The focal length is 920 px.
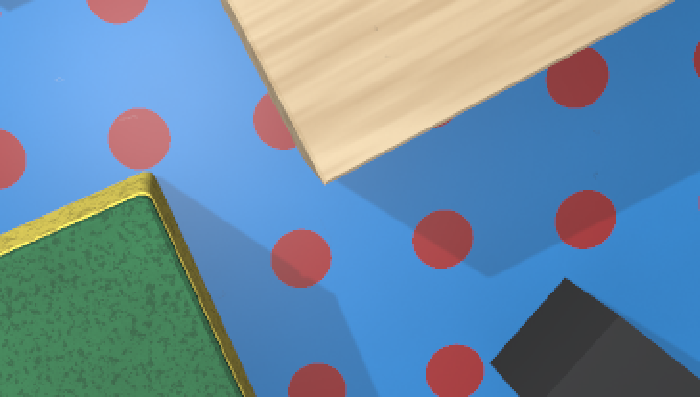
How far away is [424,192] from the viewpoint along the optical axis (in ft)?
0.845

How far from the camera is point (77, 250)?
0.205 metres

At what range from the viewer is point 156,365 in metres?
0.215

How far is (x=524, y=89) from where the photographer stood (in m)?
0.257

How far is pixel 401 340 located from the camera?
265 mm

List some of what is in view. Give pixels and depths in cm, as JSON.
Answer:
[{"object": "sponge", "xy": [114, 386], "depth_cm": 21.4}]
